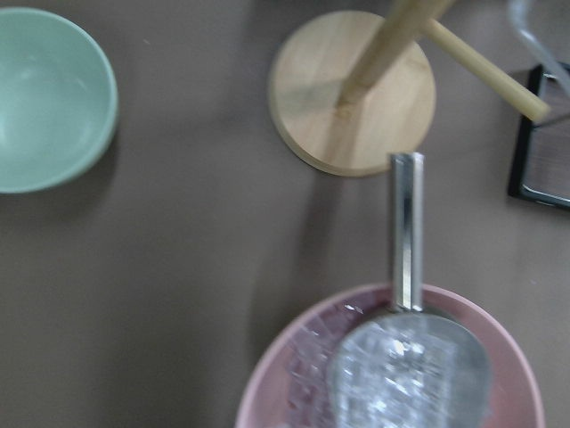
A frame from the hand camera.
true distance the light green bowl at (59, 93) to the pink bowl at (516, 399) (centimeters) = 42
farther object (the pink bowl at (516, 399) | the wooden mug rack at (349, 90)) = wooden mug rack
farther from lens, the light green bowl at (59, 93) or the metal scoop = light green bowl
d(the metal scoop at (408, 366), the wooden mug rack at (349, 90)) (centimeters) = 22
